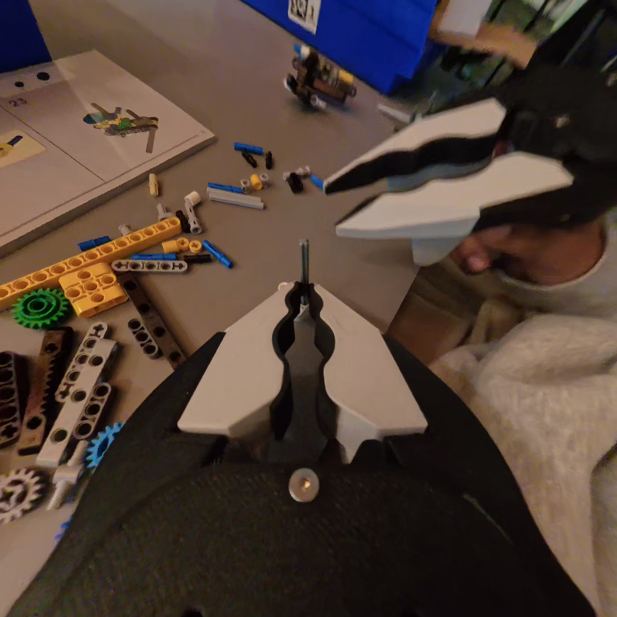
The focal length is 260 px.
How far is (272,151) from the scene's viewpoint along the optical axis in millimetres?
229

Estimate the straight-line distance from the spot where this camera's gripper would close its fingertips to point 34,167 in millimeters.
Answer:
185

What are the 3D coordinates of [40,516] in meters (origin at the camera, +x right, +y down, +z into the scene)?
(-0.107, 0.083, 0.103)

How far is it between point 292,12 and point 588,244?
0.399 meters

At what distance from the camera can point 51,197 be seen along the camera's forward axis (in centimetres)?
15.5

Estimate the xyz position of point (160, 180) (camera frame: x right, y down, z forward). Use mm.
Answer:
(-106, -92, 186)

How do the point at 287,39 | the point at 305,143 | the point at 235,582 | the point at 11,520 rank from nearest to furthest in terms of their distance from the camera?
the point at 235,582
the point at 11,520
the point at 305,143
the point at 287,39

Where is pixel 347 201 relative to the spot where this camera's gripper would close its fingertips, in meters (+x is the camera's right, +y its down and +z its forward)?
(0.035, -0.079, 0.075)

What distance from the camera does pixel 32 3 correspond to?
229 millimetres

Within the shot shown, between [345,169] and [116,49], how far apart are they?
0.868ft

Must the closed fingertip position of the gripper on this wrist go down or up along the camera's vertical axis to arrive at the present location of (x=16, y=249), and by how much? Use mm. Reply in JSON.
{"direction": "up", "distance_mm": 18}

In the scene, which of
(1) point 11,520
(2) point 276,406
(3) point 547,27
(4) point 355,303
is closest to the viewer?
(2) point 276,406

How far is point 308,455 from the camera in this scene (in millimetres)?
138

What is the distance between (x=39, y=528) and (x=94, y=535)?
98 millimetres

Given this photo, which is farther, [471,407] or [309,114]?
[309,114]

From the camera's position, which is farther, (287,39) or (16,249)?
(287,39)

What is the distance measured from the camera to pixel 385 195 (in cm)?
12.4

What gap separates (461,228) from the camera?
0.122 m

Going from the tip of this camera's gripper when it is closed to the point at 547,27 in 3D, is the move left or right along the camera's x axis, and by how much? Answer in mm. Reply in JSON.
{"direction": "right", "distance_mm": 2674}

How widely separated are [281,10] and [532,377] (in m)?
0.463

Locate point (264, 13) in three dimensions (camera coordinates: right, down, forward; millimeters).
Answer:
(-56, -374, 328)

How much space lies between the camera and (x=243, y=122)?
0.771ft

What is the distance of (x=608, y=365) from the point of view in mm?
140

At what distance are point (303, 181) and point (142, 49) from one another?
20.1cm

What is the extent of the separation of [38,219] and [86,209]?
24mm

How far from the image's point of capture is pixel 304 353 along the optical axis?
161 mm
